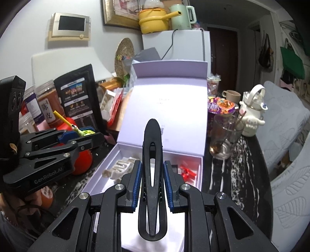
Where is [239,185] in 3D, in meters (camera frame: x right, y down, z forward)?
(0.219, 0.132, 0.218)

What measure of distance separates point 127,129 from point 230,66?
12.098 feet

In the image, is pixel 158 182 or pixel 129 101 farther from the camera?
pixel 129 101

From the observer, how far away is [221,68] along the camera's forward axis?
2.670 metres

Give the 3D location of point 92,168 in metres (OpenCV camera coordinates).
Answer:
(-0.180, 0.109, 0.316)

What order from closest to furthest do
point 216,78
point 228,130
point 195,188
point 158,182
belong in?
point 195,188
point 158,182
point 228,130
point 216,78

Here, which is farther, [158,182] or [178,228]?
[178,228]

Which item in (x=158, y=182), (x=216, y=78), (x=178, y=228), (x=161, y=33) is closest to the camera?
(x=158, y=182)

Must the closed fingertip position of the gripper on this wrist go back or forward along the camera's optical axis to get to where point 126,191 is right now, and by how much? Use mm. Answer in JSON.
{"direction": "back", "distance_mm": 54}

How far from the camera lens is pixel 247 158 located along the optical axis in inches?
10.82

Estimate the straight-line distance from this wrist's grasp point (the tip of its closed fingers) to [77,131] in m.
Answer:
0.108

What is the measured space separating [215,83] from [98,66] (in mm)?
608

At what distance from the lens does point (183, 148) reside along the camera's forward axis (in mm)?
260

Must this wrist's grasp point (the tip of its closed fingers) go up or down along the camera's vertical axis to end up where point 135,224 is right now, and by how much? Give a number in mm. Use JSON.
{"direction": "down", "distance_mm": 148}

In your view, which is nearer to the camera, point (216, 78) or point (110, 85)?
point (110, 85)

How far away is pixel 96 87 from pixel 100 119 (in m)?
0.193

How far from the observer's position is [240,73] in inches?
94.05

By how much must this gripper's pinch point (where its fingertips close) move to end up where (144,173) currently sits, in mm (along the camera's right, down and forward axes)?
(-9, 1, -25)

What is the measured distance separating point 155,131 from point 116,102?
28.4cm

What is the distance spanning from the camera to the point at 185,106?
28.7cm

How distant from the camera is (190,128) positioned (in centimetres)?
26.8

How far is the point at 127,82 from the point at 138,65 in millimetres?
222

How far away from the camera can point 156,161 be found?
10.9 centimetres

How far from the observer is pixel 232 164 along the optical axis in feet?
0.898

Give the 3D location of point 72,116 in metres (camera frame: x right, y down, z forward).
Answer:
(-0.246, -0.049, 0.303)

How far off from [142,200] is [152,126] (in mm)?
72

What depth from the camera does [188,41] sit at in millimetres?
623
